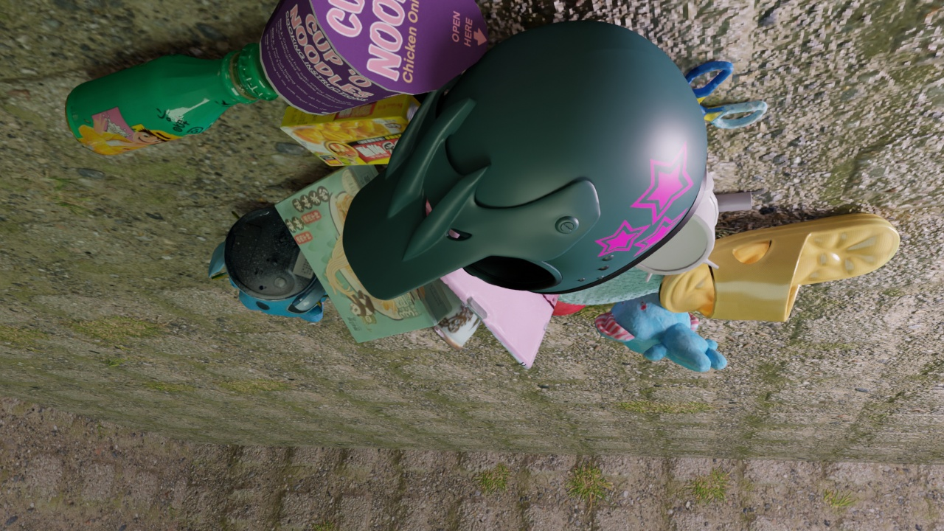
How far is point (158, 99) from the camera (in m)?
0.546
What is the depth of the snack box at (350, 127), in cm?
62.3
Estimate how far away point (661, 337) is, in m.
0.905
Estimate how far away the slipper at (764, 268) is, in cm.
75.4
